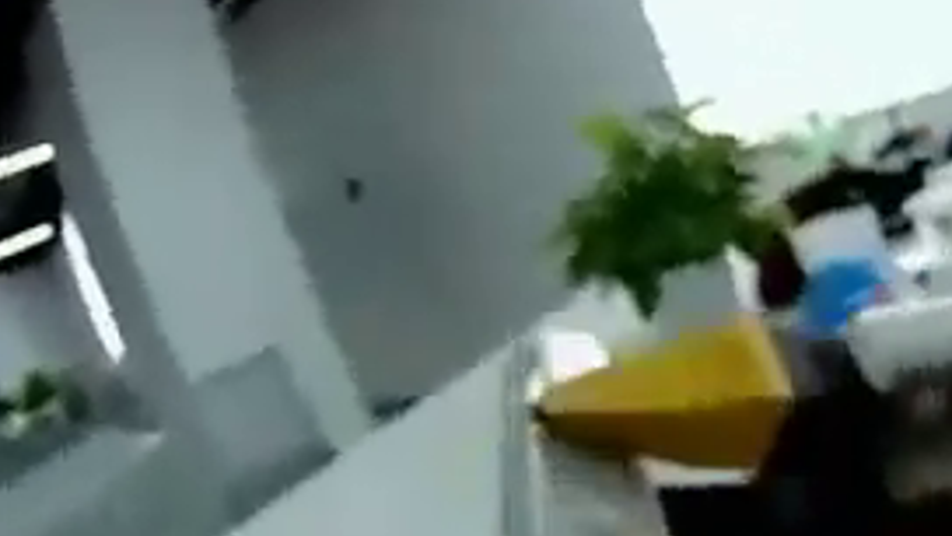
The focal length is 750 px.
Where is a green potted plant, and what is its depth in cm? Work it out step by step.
Location: (670, 204)
Edges: (588, 193), (768, 238)
Apparent span = sqrt((768 - 588)**2 + (238 - 193)**2) = 186 px
Physical span ~ 27.7 cm
Depth = focal length * physical span / apparent span = 750 * 27.7 / 186 = 111.7 cm
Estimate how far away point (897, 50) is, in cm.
208.3
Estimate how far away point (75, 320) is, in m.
4.731
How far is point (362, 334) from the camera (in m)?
3.601
